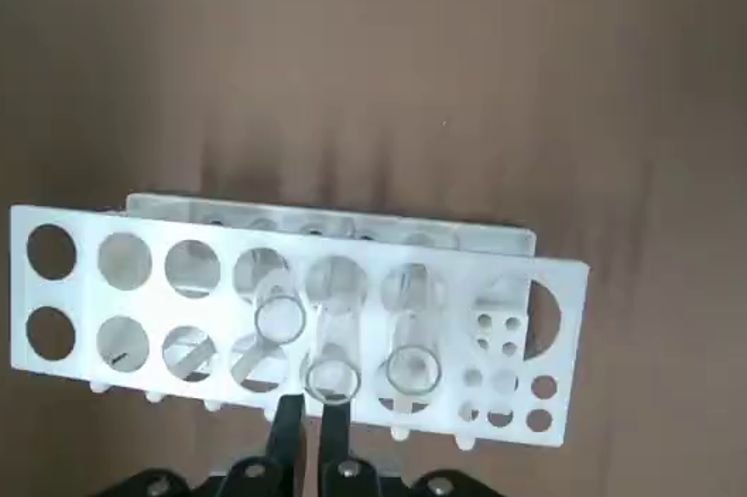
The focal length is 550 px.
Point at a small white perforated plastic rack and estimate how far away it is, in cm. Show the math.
Location: (120, 292)
Edge pixels: (12, 293), (576, 346)
Size in the image = √((576 − 12)² + (346 − 293)²) = 566 px
Actual size ≈ 21.7 cm
Distance from the camera = focal length × actual size / size in the image = 550 × 21.7 / 566 = 21.1 cm
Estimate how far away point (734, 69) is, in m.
0.259
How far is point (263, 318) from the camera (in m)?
0.202
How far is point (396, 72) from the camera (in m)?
0.282
